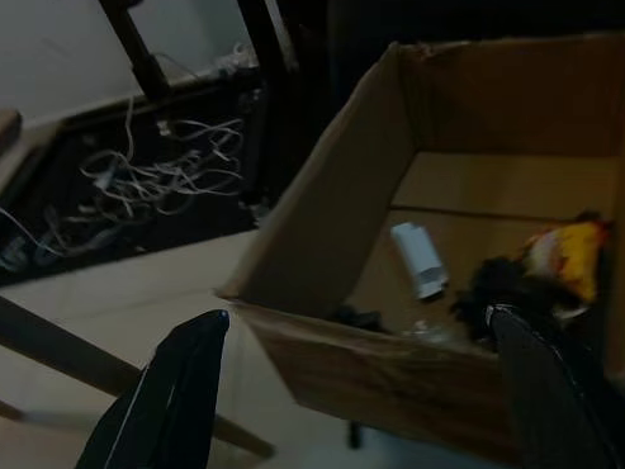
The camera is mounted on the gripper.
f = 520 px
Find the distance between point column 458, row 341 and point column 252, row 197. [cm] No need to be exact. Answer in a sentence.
The direct distance between point column 458, row 341 and point column 252, row 197 works out to 87 cm.
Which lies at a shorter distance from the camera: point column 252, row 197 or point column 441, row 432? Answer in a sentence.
Comparing point column 252, row 197 with point column 441, row 432, the nearer to the camera is point column 441, row 432.
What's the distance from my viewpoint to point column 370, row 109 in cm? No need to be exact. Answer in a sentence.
The estimated depth of point column 370, row 109 from the camera is 63 cm.
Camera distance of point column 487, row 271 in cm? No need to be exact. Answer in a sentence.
The distance from the camera to point column 487, row 271 is 53 cm.
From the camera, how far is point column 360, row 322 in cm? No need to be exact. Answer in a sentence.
The range from the camera to point column 360, row 322 is 48 cm.
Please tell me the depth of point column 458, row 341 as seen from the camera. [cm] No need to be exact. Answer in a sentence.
The camera is separated from point column 458, row 341 by 49 cm.
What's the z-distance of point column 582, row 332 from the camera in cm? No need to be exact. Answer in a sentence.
Point column 582, row 332 lies at roughly 46 cm from the camera.
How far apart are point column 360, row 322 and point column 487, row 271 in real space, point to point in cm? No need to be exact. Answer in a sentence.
From point column 360, row 322 to point column 487, row 271 it is 15 cm.
